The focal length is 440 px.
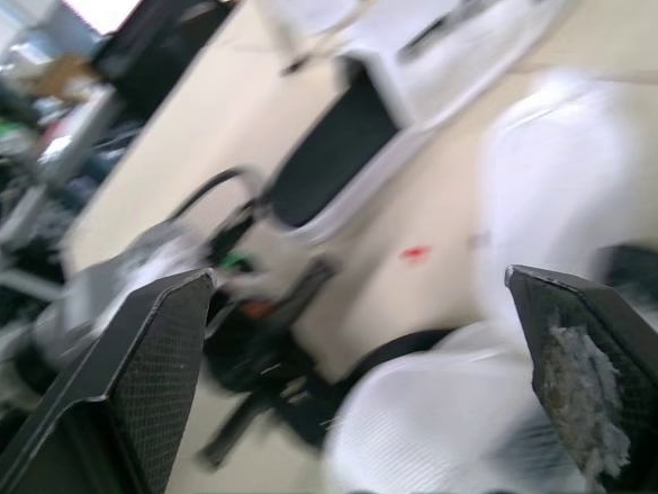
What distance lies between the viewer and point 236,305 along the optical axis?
0.685ft

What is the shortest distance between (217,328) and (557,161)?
0.561ft

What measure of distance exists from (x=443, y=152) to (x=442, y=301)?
99 mm

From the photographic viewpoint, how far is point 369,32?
292 millimetres

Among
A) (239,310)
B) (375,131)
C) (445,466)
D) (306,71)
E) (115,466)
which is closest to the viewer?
(115,466)

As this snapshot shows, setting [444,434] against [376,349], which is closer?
[444,434]

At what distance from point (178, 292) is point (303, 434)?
152mm

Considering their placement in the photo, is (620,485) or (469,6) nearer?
(620,485)

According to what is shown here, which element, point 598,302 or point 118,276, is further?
point 118,276

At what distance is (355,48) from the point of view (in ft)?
0.96

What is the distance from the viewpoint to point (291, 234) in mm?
298

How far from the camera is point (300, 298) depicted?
0.665 ft

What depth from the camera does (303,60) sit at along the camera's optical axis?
474mm

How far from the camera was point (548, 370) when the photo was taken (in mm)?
85

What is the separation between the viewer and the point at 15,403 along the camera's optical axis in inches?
11.31

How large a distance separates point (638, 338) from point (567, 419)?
0.02 metres

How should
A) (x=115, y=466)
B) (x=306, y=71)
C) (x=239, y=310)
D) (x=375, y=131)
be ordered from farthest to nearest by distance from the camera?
1. (x=306, y=71)
2. (x=375, y=131)
3. (x=239, y=310)
4. (x=115, y=466)

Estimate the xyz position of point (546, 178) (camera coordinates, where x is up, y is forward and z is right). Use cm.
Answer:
(3.0, 19.2, 9.5)

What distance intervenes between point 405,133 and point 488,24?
0.07 metres

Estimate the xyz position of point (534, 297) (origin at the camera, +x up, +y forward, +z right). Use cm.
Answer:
(-1.1, 9.2, 4.3)

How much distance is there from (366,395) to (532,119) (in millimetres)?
153

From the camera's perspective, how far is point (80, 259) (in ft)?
2.05

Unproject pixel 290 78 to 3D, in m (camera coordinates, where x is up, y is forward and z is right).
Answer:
(0.180, 0.469, -0.041)
